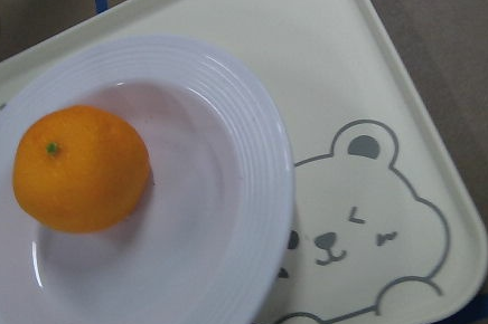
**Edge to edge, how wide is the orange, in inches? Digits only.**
2.6

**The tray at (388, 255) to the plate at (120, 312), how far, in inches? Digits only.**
5.5

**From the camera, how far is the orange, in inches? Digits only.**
9.8

